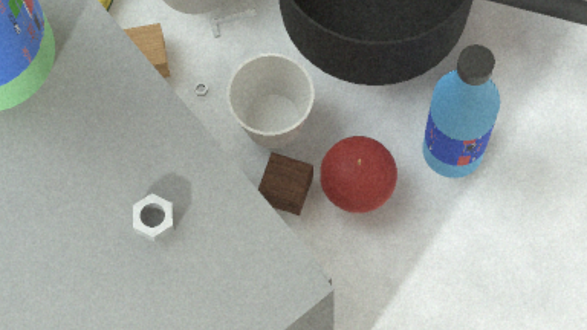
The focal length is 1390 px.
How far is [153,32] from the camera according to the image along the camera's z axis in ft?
4.487

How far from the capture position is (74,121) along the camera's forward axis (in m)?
0.942

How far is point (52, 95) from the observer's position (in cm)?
94.8

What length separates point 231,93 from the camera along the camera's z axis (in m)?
1.313

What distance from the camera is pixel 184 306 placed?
0.902 meters

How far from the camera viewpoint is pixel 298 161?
132.1 centimetres
